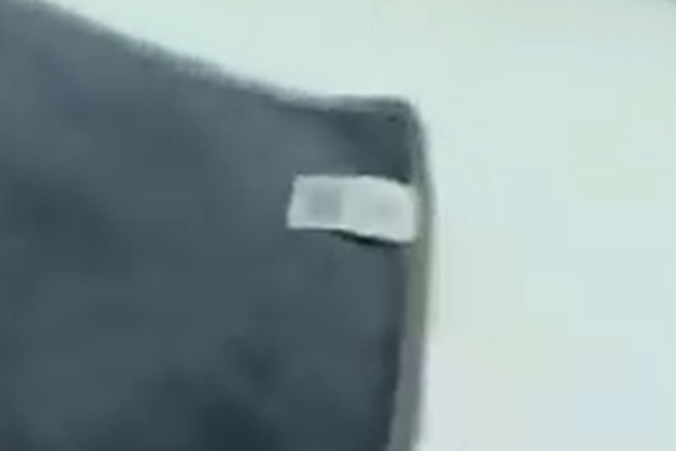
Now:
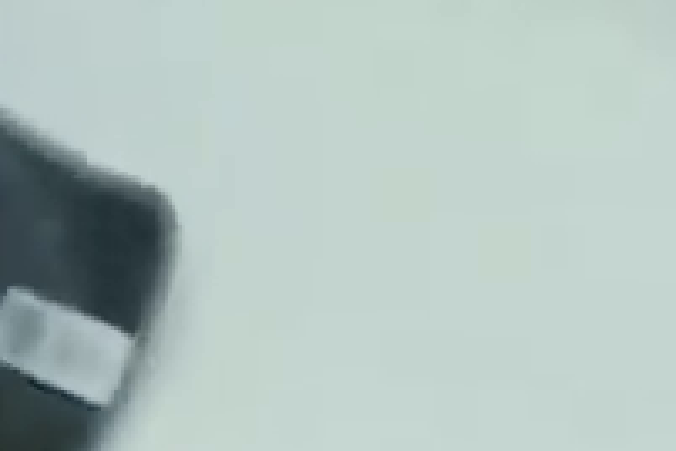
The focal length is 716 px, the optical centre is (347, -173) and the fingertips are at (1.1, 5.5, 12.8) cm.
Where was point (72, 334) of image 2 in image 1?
[370, 193]
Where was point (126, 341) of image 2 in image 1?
[414, 196]
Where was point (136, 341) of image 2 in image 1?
[420, 196]
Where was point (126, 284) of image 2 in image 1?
[400, 154]
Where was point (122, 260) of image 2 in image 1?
[387, 140]
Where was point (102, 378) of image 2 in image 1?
[407, 222]
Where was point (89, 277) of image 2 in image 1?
[363, 158]
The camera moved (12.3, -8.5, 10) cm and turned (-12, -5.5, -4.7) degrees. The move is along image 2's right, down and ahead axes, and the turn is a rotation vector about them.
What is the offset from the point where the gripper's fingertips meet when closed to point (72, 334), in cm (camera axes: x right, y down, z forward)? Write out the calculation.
Match in image 1: (370, 193)
Lens distortion: too large to triangulate
Depth by eye ≈ 19.1 cm
Right of the camera ≈ -9.7 cm
Down from the camera ≈ 17.9 cm
Offset = (right, down, depth) − fingertips = (-9.7, 17.9, 19.1) − (1.1, 5.5, 12.8) = (-10.8, 12.4, 6.3) cm
Is that point where the fingertips would close? no
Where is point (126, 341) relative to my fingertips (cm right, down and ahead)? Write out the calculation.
Match in image 1: (414, 196)
Lens distortion: too large to triangulate
Depth by eye ≈ 19.4 cm
Right of the camera ≈ -7.8 cm
Down from the camera ≈ 18.0 cm
Offset = (right, down, depth) − fingertips = (-7.8, 18.0, 19.4) − (1.1, 5.5, 12.8) = (-8.9, 12.5, 6.6) cm
Is that point where the fingertips would close? no
